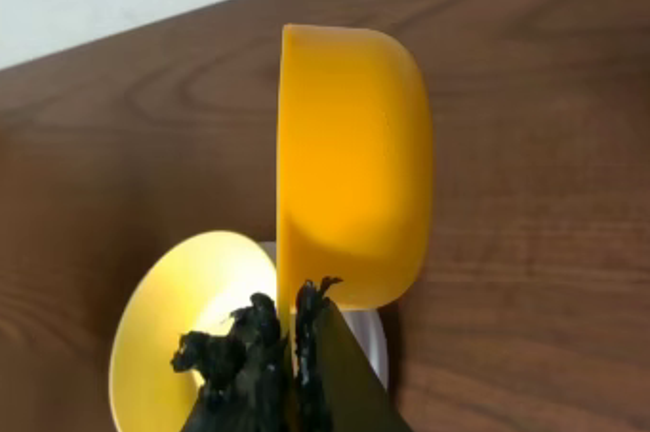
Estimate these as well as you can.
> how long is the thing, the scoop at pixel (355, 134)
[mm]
55 mm
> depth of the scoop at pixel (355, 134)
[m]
0.11 m
